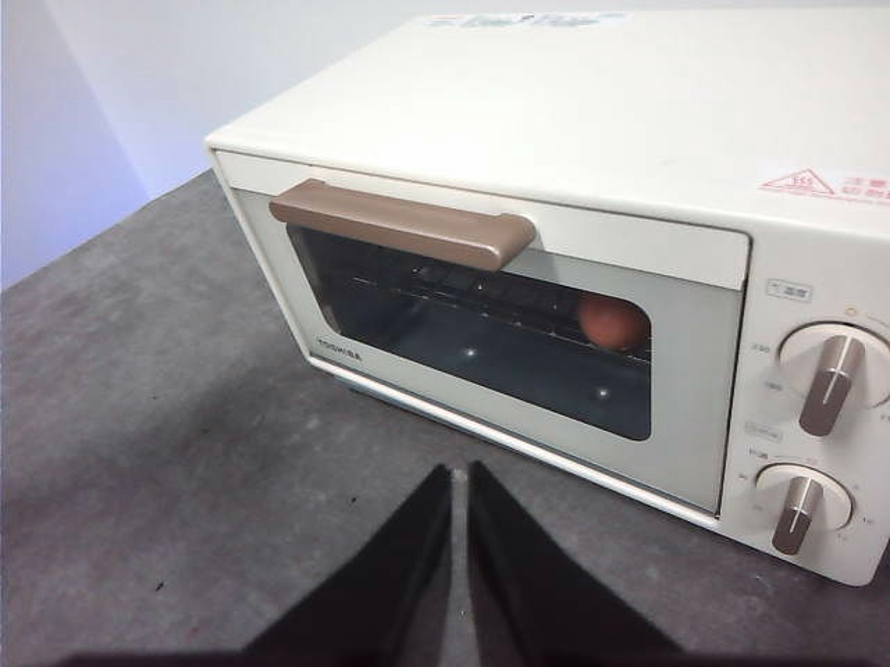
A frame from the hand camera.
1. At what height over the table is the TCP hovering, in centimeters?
I'd estimate 22 cm.
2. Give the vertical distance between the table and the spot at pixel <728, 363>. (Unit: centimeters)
Its height is 14 cm.
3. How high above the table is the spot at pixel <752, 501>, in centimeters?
Its height is 6 cm.
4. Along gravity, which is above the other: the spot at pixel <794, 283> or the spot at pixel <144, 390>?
The spot at pixel <794, 283> is higher.
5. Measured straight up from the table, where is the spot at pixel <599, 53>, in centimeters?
It's 21 cm up.
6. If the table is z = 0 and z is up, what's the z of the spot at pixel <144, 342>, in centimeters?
It's 0 cm up.
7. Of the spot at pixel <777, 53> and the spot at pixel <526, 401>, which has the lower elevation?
The spot at pixel <526, 401> is lower.
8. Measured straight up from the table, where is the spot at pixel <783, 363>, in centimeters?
Its height is 15 cm.
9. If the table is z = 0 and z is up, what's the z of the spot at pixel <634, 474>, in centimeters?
Its height is 4 cm.
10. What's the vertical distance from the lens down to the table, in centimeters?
The camera is at 32 cm.
